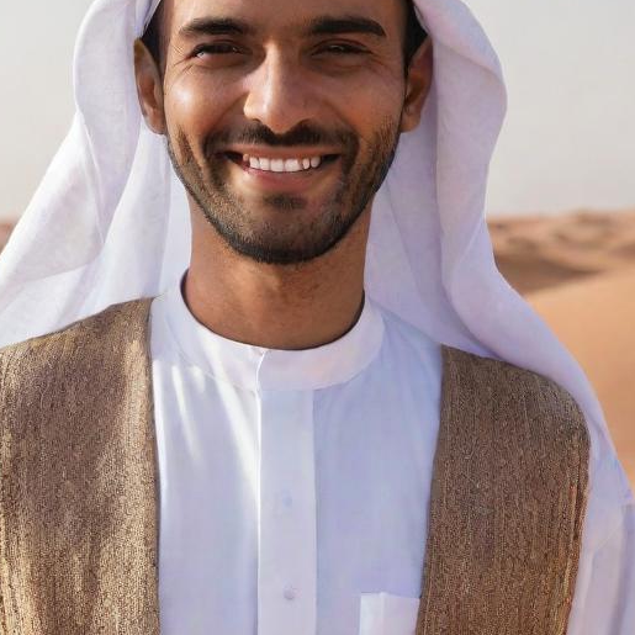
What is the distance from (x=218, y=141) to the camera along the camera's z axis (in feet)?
5.72

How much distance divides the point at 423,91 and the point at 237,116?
0.35 metres

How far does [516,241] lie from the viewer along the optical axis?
116 feet

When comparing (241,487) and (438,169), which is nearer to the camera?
(241,487)

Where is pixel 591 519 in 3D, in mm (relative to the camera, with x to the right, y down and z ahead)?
(340, 251, 1782)

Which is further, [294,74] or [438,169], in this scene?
[438,169]

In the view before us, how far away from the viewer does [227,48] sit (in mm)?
1763

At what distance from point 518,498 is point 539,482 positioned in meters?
0.04

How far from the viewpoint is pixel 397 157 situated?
83.6 inches

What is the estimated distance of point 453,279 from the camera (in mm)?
2005

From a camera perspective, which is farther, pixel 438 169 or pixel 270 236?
pixel 438 169

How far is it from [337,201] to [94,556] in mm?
513

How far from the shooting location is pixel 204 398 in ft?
5.89

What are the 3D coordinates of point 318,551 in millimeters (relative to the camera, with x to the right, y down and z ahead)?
(2, 279, 1693)

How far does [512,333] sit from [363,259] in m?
0.25

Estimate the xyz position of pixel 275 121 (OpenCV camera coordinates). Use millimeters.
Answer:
(-49, -228, 1680)

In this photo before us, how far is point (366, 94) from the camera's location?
175 centimetres

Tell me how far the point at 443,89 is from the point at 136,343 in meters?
0.56

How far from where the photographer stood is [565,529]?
1.75 m

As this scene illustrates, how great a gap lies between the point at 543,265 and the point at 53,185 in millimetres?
29166

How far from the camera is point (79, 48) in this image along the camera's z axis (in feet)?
6.43
